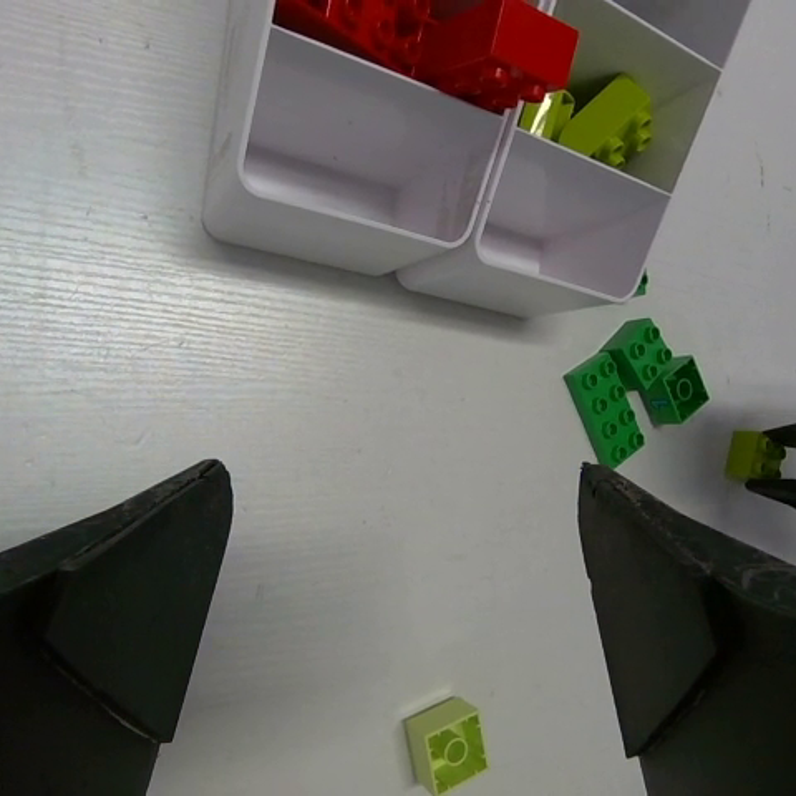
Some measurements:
Give the depth of the loose lime lego at pixel (448,747) relative to the camera.
1) 46 in
2) 19 in
3) 12 in
4) 30 in
Answer:
3)
Operator question: is the loose lime lego at pixel (448,747) on the right of the gripper?
1) Yes
2) No
Answer:
1)
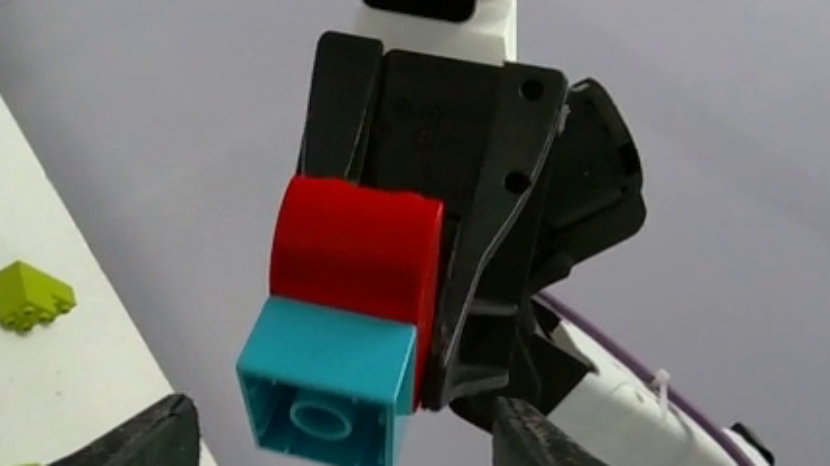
Give the depth of the red lego at pixel (356,252) relative to the camera.
1) 9 in
2) 6 in
3) 3 in
4) 4 in
Answer:
2)
